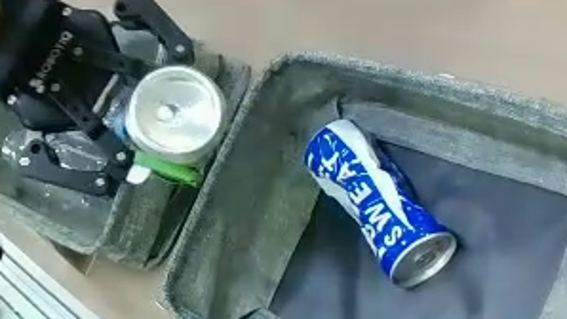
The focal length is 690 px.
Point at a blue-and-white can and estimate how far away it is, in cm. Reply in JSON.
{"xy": [413, 243], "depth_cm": 42.8}
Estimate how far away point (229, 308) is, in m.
0.545
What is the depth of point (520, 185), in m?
0.437
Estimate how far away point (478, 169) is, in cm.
46.2
